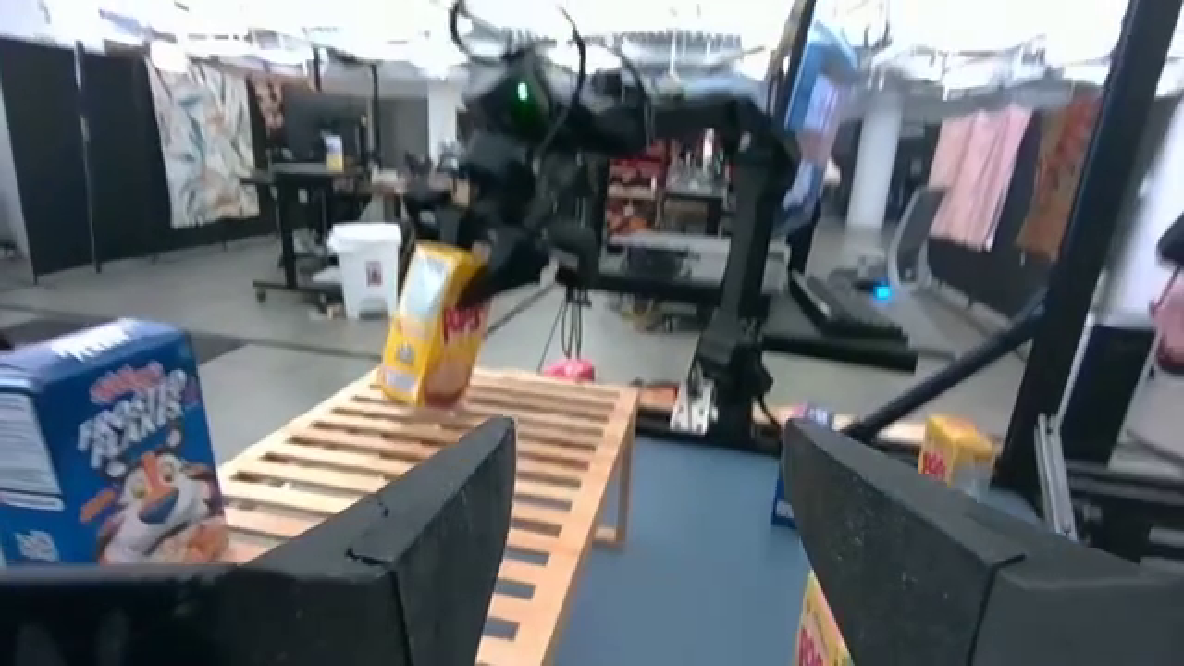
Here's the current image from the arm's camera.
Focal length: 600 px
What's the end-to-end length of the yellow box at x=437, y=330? approx. 12.9 centimeters
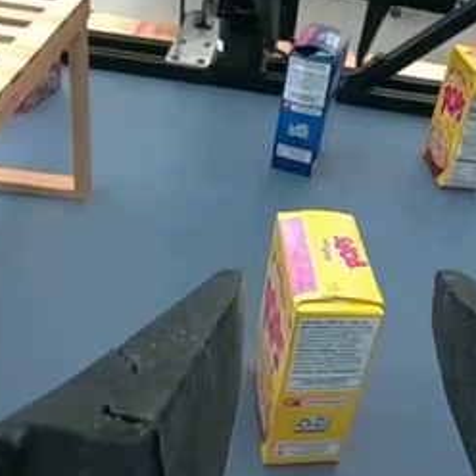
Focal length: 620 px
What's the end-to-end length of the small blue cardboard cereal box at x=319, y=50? approx. 13.7 centimeters
